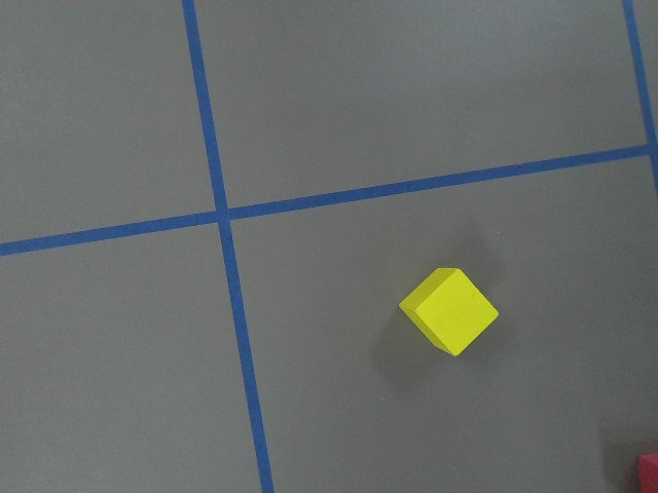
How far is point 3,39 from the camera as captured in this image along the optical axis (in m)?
0.392

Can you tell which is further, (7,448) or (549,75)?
(549,75)

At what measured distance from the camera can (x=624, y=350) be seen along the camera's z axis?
1.439 feet

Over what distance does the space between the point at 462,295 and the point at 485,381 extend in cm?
10.4

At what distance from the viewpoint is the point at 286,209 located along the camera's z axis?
412mm

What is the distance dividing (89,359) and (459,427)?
12.61 inches

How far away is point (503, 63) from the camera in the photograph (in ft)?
1.421

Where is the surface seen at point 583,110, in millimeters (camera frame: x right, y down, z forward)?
(235, -128, 440)

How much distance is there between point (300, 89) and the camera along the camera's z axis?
0.415m

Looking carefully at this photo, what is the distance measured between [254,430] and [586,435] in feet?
0.983

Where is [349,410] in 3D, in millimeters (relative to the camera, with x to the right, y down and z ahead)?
(17, 140, 413)

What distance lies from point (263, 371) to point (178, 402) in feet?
0.245

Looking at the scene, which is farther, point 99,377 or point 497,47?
point 497,47

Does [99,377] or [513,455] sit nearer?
[99,377]

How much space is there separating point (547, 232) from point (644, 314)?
0.121 meters

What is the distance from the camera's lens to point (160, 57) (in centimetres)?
40.4

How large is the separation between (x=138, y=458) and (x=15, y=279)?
17.8 cm

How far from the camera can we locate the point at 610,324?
438 millimetres

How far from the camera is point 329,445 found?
41.1 cm

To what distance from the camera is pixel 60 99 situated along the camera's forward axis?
395 millimetres

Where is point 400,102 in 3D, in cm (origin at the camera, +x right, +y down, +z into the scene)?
(6.3, -13.0, 42.3)
